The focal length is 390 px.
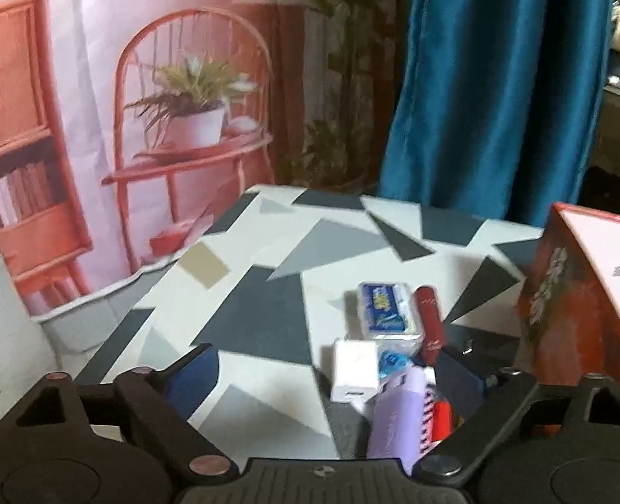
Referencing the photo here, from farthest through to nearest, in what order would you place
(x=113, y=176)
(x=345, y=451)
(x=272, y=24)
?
(x=272, y=24) > (x=113, y=176) > (x=345, y=451)

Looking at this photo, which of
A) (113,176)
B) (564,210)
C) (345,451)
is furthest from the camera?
(113,176)

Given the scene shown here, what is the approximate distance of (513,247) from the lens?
498 millimetres

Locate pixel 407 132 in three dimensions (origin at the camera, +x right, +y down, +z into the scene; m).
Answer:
(0.142, -0.177, 0.547)

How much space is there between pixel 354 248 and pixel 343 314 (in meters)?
0.124

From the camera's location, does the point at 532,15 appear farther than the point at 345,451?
Yes

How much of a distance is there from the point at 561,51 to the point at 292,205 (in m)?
0.487

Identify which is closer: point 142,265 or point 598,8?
point 598,8

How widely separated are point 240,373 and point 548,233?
31.0cm

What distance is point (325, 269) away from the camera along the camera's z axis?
0.444 metres

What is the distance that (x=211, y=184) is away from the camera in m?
0.968

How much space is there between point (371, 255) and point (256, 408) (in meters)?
0.246

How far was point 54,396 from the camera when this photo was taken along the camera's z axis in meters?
0.079

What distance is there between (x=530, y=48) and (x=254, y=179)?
0.776 m

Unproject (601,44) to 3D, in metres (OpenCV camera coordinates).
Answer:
(0.521, -0.381, 0.487)

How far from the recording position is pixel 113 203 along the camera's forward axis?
813 millimetres

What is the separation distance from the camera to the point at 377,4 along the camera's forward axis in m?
1.057

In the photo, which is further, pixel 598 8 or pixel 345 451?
pixel 598 8

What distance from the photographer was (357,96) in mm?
1166

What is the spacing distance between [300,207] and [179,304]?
256 millimetres

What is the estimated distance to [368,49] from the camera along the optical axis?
1.115m

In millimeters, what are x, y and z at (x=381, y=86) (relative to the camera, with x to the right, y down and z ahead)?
(237, -556, 1223)

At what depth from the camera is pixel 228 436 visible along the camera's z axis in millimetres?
262
